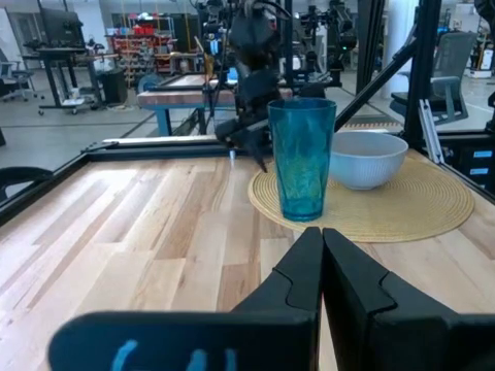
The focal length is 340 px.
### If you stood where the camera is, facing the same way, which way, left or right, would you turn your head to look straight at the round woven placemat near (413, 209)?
Right.

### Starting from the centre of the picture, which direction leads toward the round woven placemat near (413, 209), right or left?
Right.

